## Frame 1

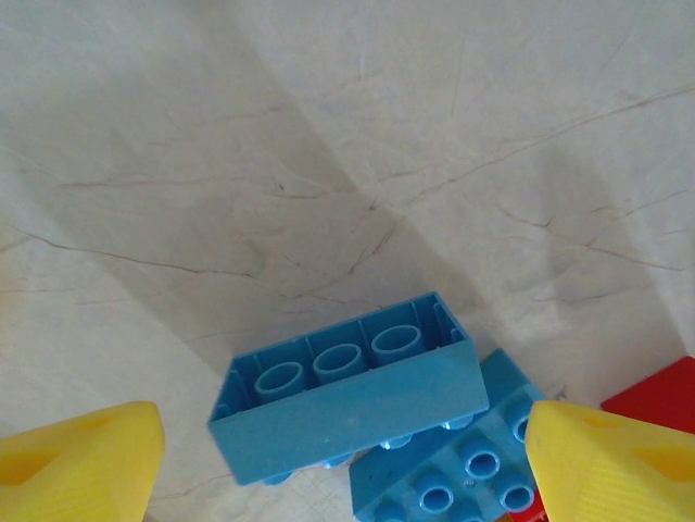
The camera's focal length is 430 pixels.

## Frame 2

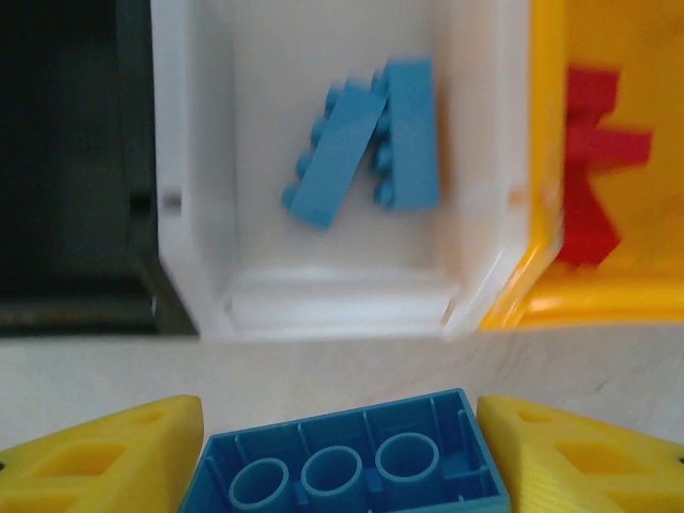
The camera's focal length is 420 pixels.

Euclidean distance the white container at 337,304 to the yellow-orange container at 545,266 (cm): 7.9
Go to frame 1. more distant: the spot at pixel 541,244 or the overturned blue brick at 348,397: spot at pixel 541,244
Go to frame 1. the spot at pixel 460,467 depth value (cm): 11.6
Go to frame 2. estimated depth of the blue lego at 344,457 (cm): 8.4
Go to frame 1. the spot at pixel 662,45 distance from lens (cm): 10.8
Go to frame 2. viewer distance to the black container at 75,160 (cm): 20.4
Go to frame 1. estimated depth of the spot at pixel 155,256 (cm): 11.7
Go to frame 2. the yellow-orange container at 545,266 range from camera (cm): 14.7
